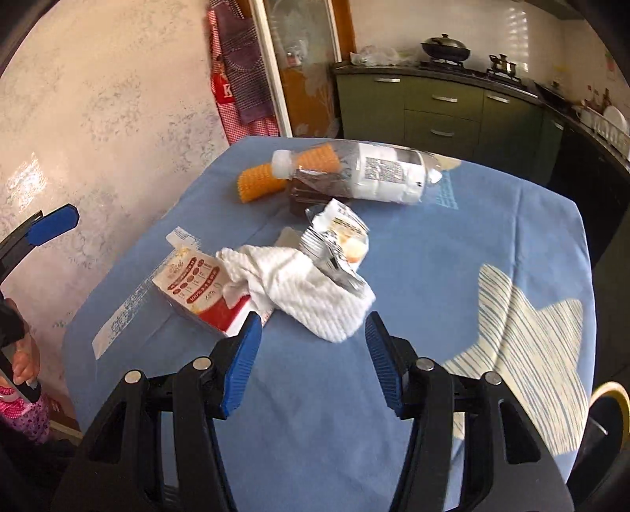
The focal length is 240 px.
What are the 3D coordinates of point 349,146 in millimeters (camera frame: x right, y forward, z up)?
(37, 224, 112)

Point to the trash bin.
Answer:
(606,394)

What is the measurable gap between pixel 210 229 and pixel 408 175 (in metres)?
0.244

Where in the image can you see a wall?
(98, 117)

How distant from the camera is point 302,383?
15.4 centimetres

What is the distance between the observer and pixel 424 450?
0.134ft

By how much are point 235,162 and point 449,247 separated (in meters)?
0.377

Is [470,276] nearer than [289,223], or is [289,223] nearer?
[470,276]

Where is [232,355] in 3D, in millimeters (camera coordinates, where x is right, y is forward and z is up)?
(-31, 84, -37)

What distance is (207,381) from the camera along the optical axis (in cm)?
7.0

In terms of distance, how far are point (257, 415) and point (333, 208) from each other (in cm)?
17.3

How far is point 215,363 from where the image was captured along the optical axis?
7.9cm

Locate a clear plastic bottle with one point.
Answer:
[374, 173]

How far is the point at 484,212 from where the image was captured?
23.3 cm

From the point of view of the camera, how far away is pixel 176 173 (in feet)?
2.793

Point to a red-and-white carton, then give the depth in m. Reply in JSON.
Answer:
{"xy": [196, 289], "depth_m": 0.183}

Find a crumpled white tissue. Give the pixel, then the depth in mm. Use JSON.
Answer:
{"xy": [299, 291], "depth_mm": 167}

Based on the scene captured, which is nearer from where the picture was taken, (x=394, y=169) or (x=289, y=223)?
(x=394, y=169)

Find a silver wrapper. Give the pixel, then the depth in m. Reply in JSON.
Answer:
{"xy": [335, 244], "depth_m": 0.182}

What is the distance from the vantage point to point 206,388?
68 mm

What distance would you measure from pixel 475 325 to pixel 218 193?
1.230ft

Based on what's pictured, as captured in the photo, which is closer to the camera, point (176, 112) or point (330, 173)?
point (330, 173)

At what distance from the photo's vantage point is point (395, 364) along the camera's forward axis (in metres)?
0.078
